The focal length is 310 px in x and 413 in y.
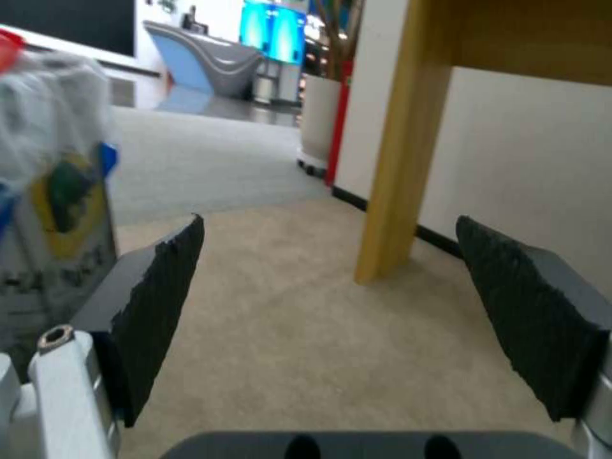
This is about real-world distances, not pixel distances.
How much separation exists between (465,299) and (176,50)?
7.067 metres

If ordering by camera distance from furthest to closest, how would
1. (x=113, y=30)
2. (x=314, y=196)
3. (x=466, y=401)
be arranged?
(x=113, y=30)
(x=314, y=196)
(x=466, y=401)

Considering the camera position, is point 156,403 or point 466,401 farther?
point 466,401

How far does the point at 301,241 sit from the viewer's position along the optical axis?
1.149 meters

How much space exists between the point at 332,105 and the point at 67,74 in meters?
1.851

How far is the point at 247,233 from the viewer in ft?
3.628

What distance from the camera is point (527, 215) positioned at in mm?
1262

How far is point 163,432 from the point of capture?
0.456 meters

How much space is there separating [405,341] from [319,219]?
2.291 feet

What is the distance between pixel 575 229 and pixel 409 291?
71.3cm

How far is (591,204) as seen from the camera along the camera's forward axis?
1.145m

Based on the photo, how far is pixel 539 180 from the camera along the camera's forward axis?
4.042 ft

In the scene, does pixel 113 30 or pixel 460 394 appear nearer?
pixel 460 394

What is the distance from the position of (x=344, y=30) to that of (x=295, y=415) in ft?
6.884

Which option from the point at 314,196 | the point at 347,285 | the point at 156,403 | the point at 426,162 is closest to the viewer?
the point at 156,403

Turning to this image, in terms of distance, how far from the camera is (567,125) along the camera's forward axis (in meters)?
1.170

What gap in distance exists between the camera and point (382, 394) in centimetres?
61.2

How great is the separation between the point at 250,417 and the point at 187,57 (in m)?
7.124

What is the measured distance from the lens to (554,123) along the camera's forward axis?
119.1 cm

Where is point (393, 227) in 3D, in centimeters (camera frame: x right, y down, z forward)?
(29.0, -0.4, 106.4)

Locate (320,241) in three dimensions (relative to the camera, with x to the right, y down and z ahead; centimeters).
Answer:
(4.7, 3.6, 119.1)

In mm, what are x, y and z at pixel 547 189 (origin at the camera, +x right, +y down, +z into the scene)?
(937, -117, 1219)

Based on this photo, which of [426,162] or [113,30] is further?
[113,30]
